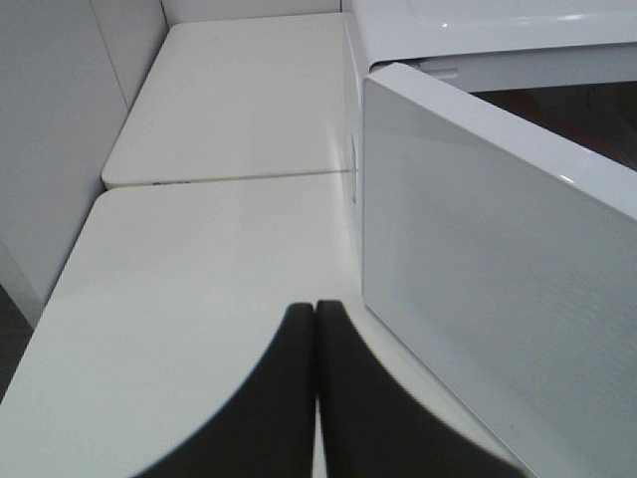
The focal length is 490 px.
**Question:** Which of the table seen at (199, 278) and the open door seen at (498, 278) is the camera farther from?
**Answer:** the table

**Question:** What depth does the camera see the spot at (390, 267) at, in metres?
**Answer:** ~0.429 metres

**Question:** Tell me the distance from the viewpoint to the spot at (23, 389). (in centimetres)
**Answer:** ~47.0 centimetres

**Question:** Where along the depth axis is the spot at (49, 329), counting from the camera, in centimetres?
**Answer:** ~52.4 centimetres

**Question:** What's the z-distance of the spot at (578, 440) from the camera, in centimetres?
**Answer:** ~31.4 centimetres

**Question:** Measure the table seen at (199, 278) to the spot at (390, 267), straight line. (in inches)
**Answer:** ~9.5 inches

